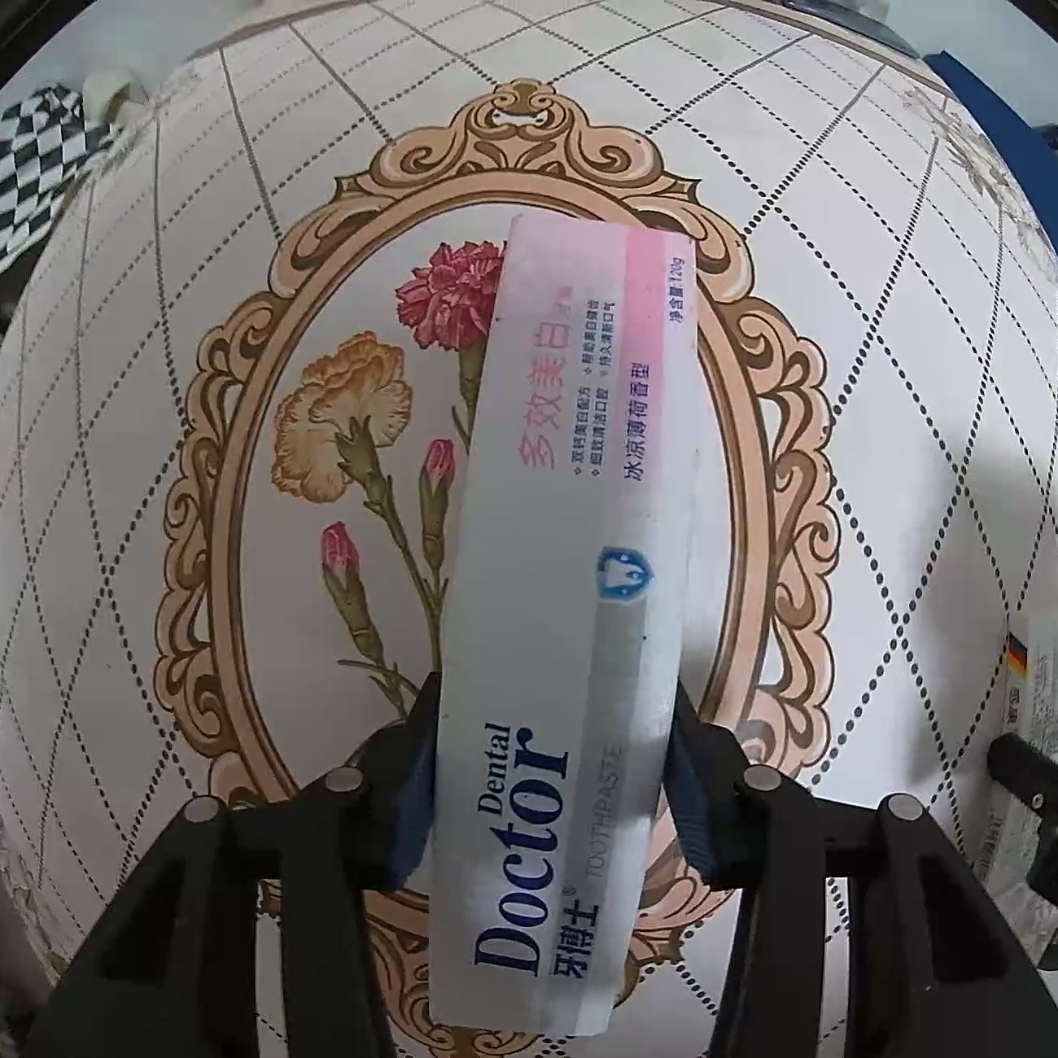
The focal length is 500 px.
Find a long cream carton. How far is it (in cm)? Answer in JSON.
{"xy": [561, 633], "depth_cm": 9.6}
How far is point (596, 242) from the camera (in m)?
0.104
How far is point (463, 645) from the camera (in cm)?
9.5
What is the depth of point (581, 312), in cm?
10.2
